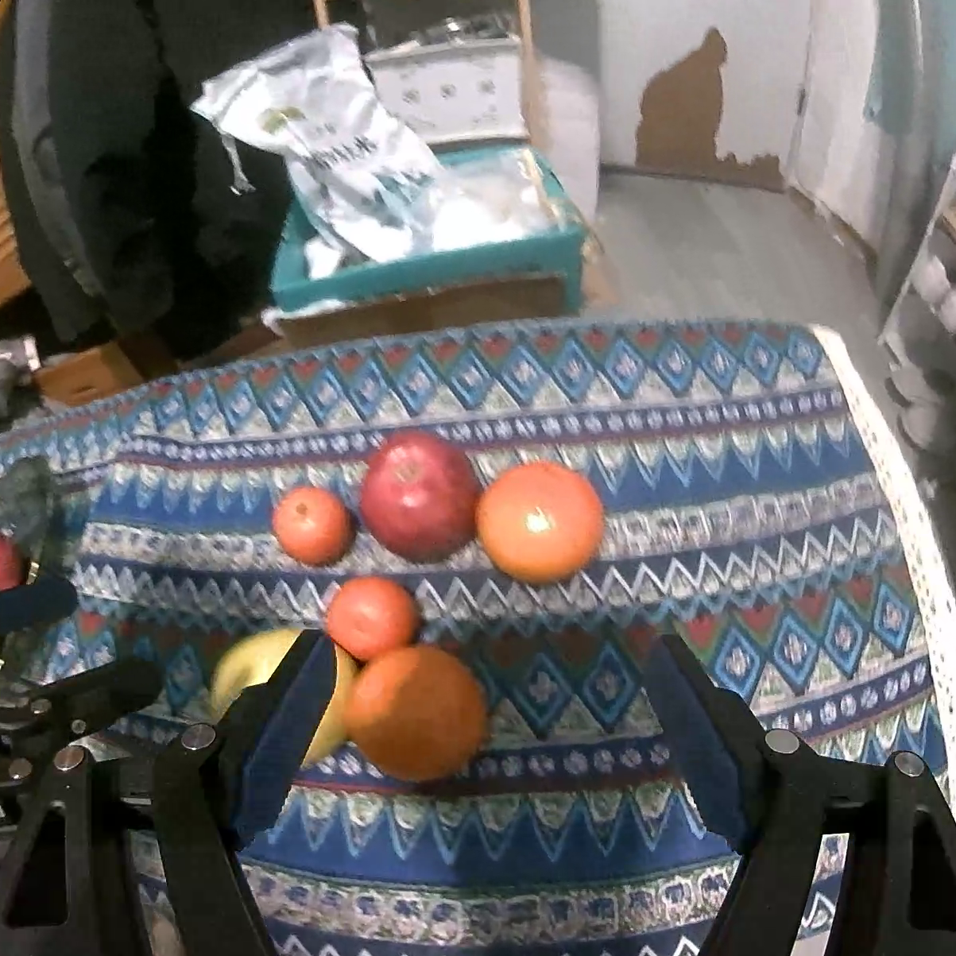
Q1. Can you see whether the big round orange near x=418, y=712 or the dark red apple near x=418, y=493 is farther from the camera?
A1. dark red apple

